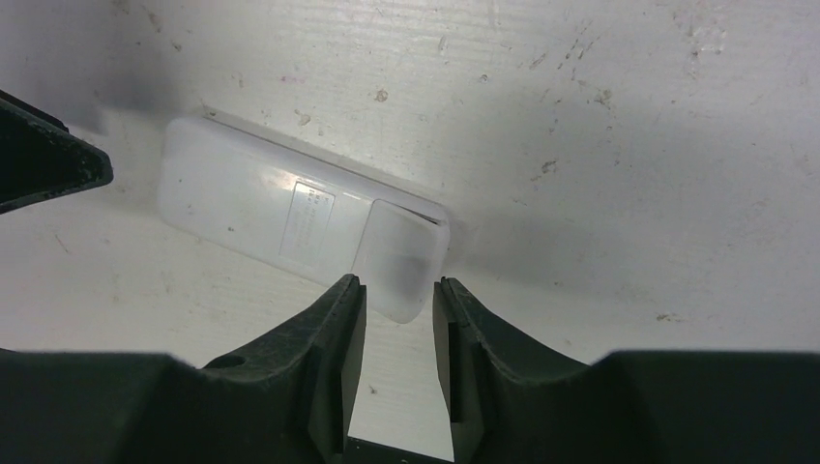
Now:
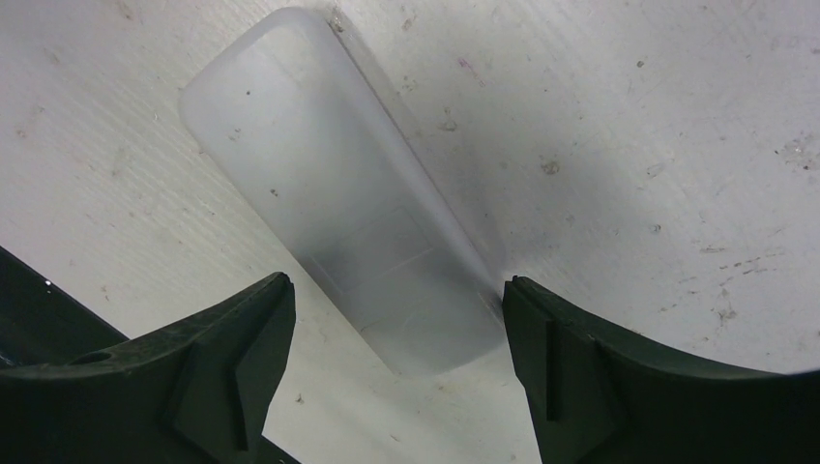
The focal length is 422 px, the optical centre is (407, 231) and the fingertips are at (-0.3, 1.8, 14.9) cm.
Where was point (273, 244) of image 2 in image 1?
[273, 274]
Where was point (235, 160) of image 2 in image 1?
[200, 224]
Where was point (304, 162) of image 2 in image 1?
[232, 199]
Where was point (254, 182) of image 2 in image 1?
[217, 230]
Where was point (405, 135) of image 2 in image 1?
[286, 145]
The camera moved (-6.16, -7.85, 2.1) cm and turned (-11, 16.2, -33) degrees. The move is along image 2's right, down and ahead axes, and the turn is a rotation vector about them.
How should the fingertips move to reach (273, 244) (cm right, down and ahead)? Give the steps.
Same point in image 1: (273, 274)
Lens distortion: small
Without the rotation = (273, 274) rotated by (11, -16.2, 33) degrees = (150, 66)
Parallax in y = 66 − 244 = -178 px
Pixels from centre = 66 − 231 = -165 px
Depth = (focal length × move down − pixels from centre × move ahead) ÷ parallax = (422 × (-7.85) − (-165) × 2.1) ÷ (-178) = (-3312.7 − (-346.5)) ÷ (-178) = -2966.2 ÷ (-178) = 16.7 cm
Right of the camera = (x − centre x) × depth ÷ focal length = (273 − 407) × 16.7 ÷ 422 = -5.3 cm
Down from the camera = (y − centre y) × depth ÷ focal length = (244 − 231) × 16.7 ÷ 422 = 0.5 cm
Offset = (right, down, depth) − fingertips = (-5.3, 0.5, 16.7) − (-0.3, 1.8, 14.9) = (-5.0, -1.3, 1.8) cm
Between the fingers? no
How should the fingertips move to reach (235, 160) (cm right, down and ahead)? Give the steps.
Same point in image 1: (200, 224)
Lens distortion: small
Without the rotation = (200, 224) rotated by (11, -16.2, 33) degrees = (89, -47)
Parallax in y = -47 − 160 = -207 px
Pixels from centre = -47 − 231 = -278 px
Depth = (focal length × move down − pixels from centre × move ahead) ÷ parallax = (422 × (-7.85) − (-278) × 2.1) ÷ (-207) = (-3312.7 − (-583.8)) ÷ (-207) = -2728.9 ÷ (-207) = 13.2 cm
Right of the camera = (x − centre x) × depth ÷ focal length = (235 − 407) × 13.2 ÷ 422 = -5.4 cm
Down from the camera = (y − centre y) × depth ÷ focal length = (160 − 231) × 13.2 ÷ 422 = -2.2 cm
Offset = (right, down, depth) − fingertips = (-5.4, -2.2, 13.2) − (-0.3, 1.8, 14.9) = (-5.1, -4.0, -1.7) cm
Between the fingers? no
